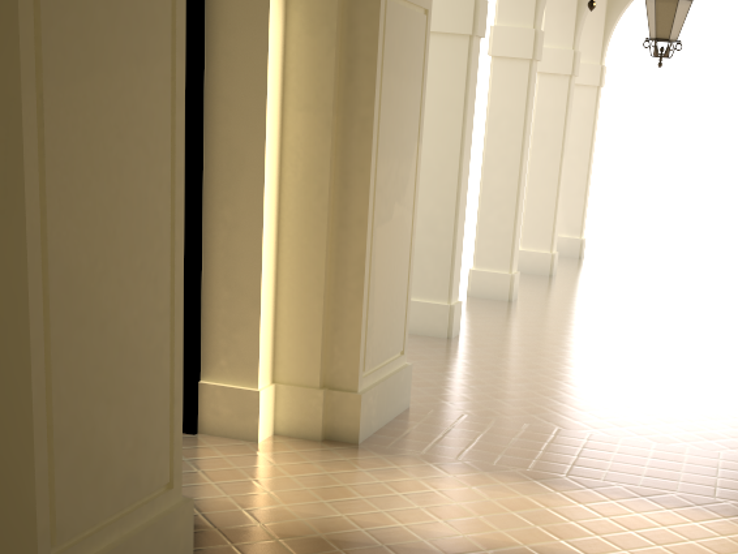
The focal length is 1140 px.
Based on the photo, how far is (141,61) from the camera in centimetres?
583

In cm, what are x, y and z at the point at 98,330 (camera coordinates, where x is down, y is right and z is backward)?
(26, -127, -560)

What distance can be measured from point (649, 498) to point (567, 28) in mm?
14204

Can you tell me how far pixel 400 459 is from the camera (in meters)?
9.11

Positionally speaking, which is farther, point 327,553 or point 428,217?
point 428,217

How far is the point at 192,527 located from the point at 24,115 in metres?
2.63

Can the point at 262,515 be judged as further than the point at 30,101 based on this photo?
Yes

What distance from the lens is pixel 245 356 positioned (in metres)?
9.32

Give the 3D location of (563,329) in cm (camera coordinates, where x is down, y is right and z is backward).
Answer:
(70, 271, -1599)

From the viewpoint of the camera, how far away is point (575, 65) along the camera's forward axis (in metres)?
21.3

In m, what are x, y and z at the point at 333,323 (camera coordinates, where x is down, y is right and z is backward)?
(0.38, -0.29, -9.48)

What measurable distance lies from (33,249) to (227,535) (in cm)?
277

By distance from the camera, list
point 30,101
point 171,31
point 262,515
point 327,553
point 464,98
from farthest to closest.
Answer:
point 464,98 > point 262,515 > point 327,553 > point 171,31 > point 30,101

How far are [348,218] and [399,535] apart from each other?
2914 mm

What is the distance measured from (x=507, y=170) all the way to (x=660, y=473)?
370 inches

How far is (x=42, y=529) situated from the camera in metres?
5.24

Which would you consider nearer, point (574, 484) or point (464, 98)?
point (574, 484)

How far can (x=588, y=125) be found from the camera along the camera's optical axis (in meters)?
25.1

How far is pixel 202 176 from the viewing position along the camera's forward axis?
923 cm

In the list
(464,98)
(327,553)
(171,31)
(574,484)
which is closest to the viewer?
(171,31)

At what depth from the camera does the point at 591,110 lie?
25086 mm

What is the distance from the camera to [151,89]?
5.94 meters

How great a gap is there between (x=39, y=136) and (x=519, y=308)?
13.0 m
